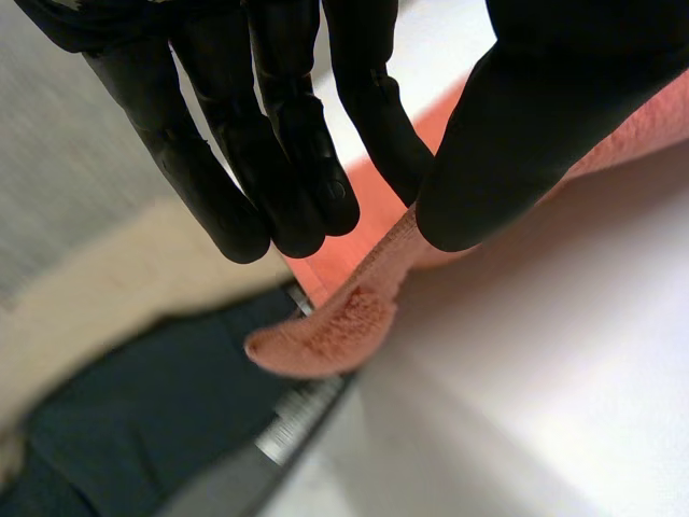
Operator: From this vantage point, how far off is the spot at pixel (33, 64)?
1: 26 centimetres 2: 57 centimetres 3: 12 centimetres
Robot: 2
Operator: What depth would a depth sensor at the camera report for the spot at pixel (32, 64)?
1: 92 centimetres 2: 57 centimetres
Robot: 2
Operator: Ranking the spot at pixel (66, 207) and the spot at pixel (505, 345) by distance from the camera, which comes out farther?
1: the spot at pixel (66, 207) 2: the spot at pixel (505, 345)
Robot: 1
Operator: Given 100 centimetres, is the spot at pixel (9, 209) nearer the camera than that?
1: Yes 2: No
Robot: 1
Operator: I need to know which of the spot at pixel (489, 270) and the spot at pixel (65, 218) is farther from the camera.
1: the spot at pixel (489, 270) 2: the spot at pixel (65, 218)
Robot: 2
